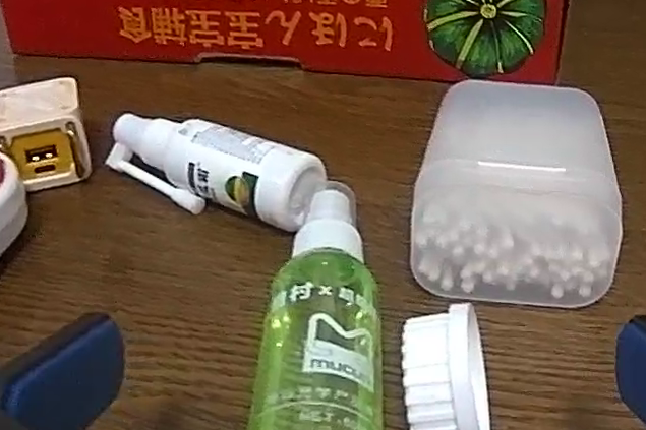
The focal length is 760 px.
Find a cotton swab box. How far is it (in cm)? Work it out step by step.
Location: (519, 192)
Edge pixels: (414, 186), (620, 202)
Size in pixels = sqrt((620 - 414)^2 + (202 - 186)^2) = 207 px
True size ≈ 6.4 cm
Depth = focal length * true size / size in pixels = 760 * 6.4 / 207 = 23.5 cm
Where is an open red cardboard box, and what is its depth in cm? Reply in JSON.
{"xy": [270, 19], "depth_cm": 38.0}
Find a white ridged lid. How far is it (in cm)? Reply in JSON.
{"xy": [448, 385], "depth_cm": 16.4}
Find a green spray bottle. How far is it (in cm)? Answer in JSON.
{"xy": [320, 385], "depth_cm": 16.6}
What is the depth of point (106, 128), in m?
0.341
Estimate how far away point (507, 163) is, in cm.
22.9
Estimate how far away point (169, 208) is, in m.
0.282
